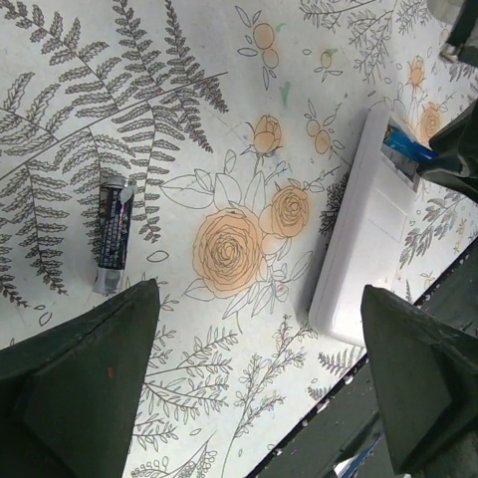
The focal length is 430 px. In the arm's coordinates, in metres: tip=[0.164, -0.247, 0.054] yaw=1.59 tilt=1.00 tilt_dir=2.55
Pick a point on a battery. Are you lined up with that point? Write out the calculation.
Battery: at (117, 186)
Going straight down, the gripper lands at: (190, 278)
Error right in the image ≈ -0.034 m
Error up in the image ≈ 0.038 m
Image right, in the arm's axes = (cos(yaw), sin(yaw)) = (cos(1.59), sin(1.59)) = (-0.019, 1.000)
Image up, in the arm's axes = (-sin(yaw), cos(yaw)) = (-1.000, -0.019)
Move = error right * image right + error up * image up = -0.034 * (-0.019, 1.000) + 0.038 * (-1.000, -0.019) = (-0.037, -0.035) m
Target = tip + move = (0.164, -0.247) + (-0.037, -0.035) = (0.127, -0.282) m
Distance to move = sqrt((-0.037)^2 + (-0.035)^2) = 0.051 m
Lined up (within 0.02 m)? 0.051 >= 0.02, so no
